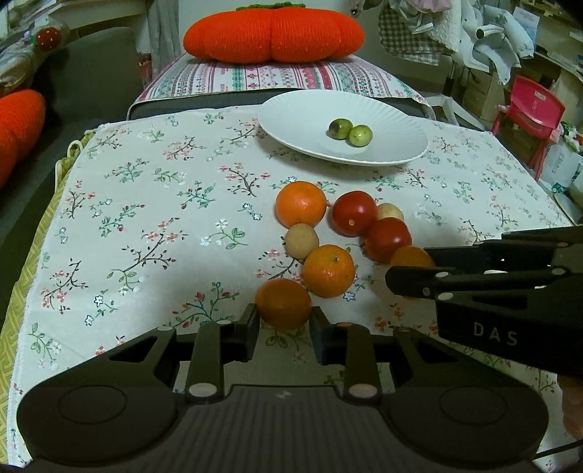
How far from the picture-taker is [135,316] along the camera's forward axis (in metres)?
0.175

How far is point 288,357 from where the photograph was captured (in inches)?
6.48

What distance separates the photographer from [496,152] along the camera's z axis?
0.392 metres

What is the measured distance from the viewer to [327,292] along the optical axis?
0.602ft

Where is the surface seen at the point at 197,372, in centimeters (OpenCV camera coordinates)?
(-2.5, 3.5, 6.9)

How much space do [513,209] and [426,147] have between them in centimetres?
17.2

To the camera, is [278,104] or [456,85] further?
[456,85]

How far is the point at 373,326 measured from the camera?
7.07 inches

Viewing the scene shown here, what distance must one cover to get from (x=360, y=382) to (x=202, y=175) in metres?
0.266

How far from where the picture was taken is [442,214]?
258 millimetres

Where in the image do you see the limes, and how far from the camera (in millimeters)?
[346, 129], 318 millimeters

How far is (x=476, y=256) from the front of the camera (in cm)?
14.0

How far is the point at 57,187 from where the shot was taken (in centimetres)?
25.6

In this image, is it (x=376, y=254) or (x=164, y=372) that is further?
(x=376, y=254)

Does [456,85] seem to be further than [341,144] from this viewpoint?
Yes

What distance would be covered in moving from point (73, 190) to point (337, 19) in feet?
1.682

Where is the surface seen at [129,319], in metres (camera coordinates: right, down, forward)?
(-0.113, 0.051, 0.172)

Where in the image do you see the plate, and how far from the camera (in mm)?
[291,112], 336 mm

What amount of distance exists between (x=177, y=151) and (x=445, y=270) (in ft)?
1.045
